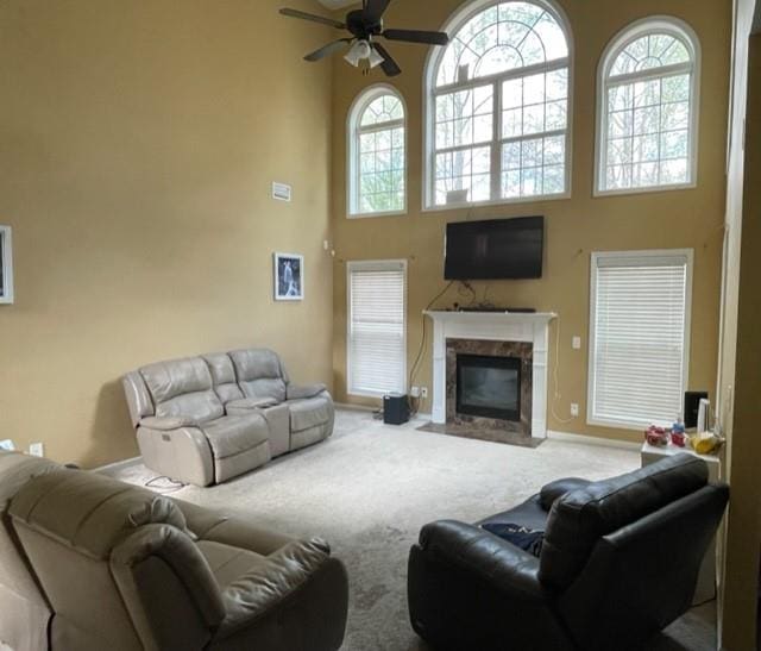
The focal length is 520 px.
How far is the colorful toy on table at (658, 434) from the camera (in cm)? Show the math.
Endpoints: (644, 436), (668, 436)
Real span: about 15.2 cm
Span in pixels = 668 - 644 = 24 px
Depth = focal length * real span / span in pixels = 520 * 15.2 / 24 = 329.3 cm
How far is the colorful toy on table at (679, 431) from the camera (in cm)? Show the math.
Endpoints: (678, 419), (678, 447)
Real span: about 17.1 cm
Span in pixels = 447 - 419 = 28 px
Depth = focal length * real span / span in pixels = 520 * 17.1 / 28 = 317.6 cm
